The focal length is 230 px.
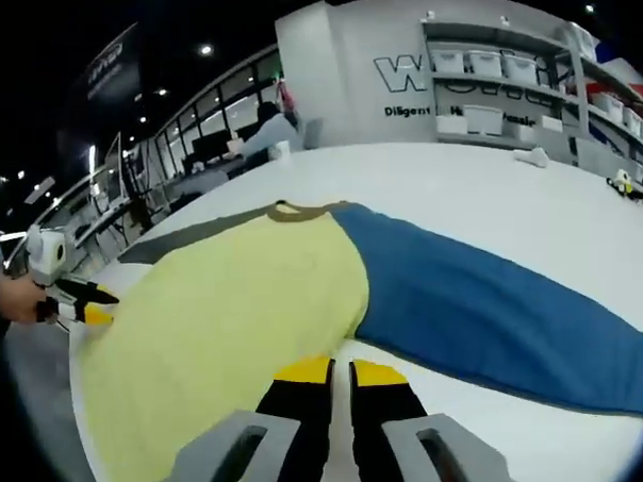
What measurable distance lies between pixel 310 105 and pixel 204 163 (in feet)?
4.753

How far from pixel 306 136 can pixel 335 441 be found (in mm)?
2493

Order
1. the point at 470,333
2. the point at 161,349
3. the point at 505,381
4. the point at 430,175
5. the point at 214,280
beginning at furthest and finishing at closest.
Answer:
the point at 430,175 > the point at 214,280 > the point at 161,349 > the point at 470,333 > the point at 505,381

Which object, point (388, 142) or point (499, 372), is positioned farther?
point (388, 142)

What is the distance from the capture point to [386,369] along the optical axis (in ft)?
0.282

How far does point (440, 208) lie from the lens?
0.275m

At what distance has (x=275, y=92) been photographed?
314.9 cm

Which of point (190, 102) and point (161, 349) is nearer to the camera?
point (161, 349)

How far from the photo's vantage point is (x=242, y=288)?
0.210 m

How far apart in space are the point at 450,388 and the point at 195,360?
181mm

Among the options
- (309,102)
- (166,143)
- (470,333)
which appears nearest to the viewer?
(470,333)

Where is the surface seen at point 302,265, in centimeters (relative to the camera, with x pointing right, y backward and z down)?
(-1.8, -21.8, 2.4)

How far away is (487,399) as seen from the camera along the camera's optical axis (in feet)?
0.243

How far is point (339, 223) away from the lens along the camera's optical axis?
0.275 meters

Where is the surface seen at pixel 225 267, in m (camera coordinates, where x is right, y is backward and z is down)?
(-0.116, -0.251, 0.030)

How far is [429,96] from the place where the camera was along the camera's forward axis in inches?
73.25

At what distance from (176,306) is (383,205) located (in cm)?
29.8

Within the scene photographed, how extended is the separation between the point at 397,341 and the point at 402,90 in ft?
8.738

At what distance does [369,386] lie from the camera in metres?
0.076

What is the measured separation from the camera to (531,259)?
0.492ft

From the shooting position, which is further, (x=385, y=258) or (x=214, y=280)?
(x=214, y=280)

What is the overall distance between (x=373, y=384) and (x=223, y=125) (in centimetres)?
513.9

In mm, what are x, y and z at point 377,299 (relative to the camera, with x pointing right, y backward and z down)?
(41, -160, 43)
